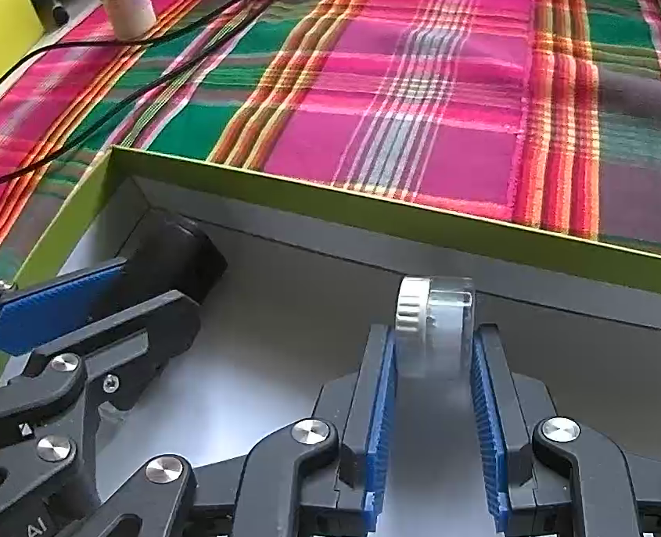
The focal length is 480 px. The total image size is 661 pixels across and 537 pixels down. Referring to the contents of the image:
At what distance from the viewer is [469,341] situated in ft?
0.366

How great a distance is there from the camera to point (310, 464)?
0.078 meters

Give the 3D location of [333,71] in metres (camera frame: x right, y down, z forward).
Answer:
(-0.001, -0.093, 0.217)

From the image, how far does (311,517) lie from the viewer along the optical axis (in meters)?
0.072

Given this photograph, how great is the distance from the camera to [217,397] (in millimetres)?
143

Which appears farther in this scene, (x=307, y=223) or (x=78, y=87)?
(x=78, y=87)

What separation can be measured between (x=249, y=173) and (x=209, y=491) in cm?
9.2

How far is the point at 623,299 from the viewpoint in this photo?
11.5 centimetres

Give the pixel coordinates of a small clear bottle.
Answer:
(436,335)

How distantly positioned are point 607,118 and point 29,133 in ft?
1.085

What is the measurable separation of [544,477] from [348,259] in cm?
9.9

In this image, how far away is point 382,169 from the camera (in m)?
0.177

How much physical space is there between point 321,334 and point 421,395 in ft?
0.116

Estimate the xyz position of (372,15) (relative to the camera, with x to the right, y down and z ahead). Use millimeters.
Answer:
(19, -140, 241)

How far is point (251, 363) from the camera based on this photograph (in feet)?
0.480

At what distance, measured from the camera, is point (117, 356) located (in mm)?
115

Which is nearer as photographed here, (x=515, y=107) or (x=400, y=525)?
(x=400, y=525)

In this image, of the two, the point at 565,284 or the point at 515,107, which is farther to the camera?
the point at 515,107
